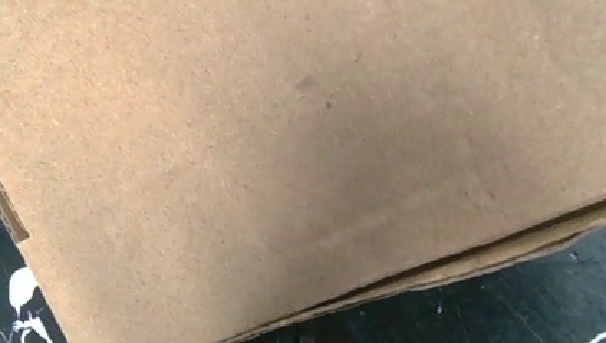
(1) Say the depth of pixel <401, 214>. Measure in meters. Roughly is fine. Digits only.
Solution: 0.09
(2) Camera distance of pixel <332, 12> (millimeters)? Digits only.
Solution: 86
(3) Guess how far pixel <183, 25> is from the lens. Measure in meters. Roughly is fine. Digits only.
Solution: 0.09
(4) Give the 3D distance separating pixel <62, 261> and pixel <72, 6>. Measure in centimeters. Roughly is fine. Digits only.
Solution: 4
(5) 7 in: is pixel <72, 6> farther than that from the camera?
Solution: no
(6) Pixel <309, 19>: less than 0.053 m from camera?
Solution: no
